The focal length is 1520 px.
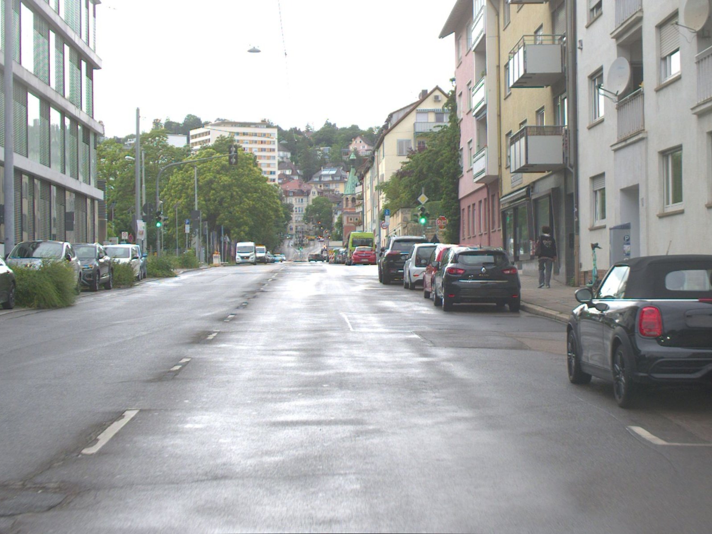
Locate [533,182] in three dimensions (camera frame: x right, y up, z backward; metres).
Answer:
(6.44, 3.06, -55.53)

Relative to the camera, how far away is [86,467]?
998 centimetres

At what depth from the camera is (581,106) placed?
4461 cm

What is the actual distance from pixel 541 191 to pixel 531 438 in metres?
42.2

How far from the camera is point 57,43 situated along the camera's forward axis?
222ft

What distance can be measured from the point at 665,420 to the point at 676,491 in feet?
14.3

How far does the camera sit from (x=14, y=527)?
7954 mm

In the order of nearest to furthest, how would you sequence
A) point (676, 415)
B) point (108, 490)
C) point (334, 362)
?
1. point (108, 490)
2. point (676, 415)
3. point (334, 362)

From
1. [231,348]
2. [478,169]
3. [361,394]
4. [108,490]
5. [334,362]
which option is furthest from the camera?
[478,169]

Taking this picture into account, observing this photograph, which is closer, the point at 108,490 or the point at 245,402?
the point at 108,490

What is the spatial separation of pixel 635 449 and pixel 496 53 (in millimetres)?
55251

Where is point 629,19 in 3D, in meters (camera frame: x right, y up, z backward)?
(6.75, 6.07, -37.71)

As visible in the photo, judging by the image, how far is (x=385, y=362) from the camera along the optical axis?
18724mm

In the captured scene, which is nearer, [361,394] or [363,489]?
[363,489]

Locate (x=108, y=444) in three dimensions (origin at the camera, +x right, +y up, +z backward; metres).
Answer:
(-1.84, -1.31, -11.30)

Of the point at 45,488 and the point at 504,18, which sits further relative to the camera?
the point at 504,18

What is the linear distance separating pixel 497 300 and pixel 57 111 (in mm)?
37707

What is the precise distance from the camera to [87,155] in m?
75.8

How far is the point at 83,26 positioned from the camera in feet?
238

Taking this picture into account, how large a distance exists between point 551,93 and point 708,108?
21.4 metres

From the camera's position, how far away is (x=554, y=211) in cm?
5127

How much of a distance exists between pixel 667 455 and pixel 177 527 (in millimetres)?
4580

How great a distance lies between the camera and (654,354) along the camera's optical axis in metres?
13.9
